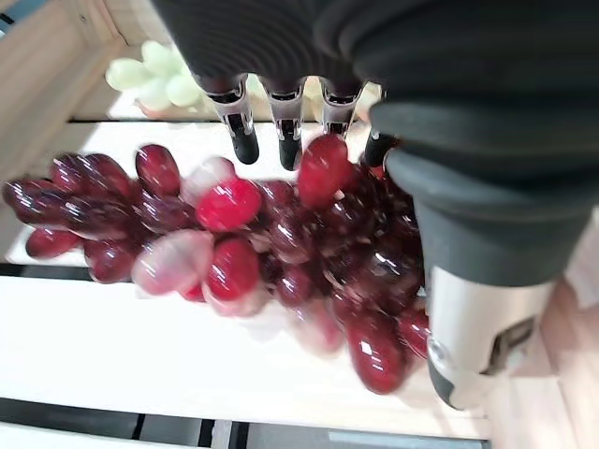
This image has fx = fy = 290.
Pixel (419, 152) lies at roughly 5.9 centimeters from the camera.
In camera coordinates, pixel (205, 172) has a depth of 14.7 centimeters.
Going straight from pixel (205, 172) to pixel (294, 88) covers 6.1 centimeters.
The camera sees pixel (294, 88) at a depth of 11.3 centimeters.
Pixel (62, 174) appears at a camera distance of 15.5 centimeters.
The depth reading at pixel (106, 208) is 15.1 centimeters.
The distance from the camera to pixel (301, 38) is 6.7 centimeters.
